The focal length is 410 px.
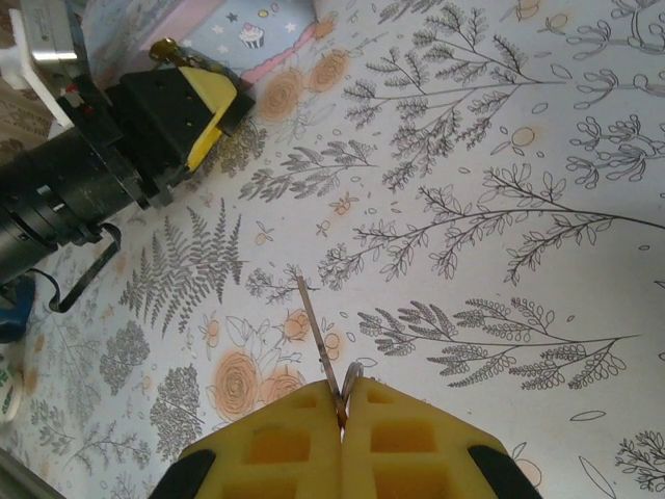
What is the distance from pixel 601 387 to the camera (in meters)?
0.137

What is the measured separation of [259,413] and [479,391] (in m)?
0.113

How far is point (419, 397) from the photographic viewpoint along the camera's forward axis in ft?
0.569

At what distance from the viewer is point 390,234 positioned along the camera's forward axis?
20.3 cm

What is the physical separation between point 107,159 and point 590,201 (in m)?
0.231

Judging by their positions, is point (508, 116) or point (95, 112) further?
point (95, 112)

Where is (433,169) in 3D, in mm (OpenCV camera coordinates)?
(48, -38, 197)

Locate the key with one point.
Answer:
(317,333)

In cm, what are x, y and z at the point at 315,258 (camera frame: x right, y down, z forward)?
(-1.1, 0.5, 22.8)

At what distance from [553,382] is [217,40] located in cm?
28.2

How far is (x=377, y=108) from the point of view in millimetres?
228

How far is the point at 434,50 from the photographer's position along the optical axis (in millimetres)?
214

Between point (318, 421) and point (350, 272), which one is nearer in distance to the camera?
point (318, 421)

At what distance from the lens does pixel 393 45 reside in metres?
0.233

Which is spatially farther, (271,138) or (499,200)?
(271,138)

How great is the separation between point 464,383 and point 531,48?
5.93 inches

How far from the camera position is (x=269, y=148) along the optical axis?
27.7 cm

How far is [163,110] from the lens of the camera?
244mm
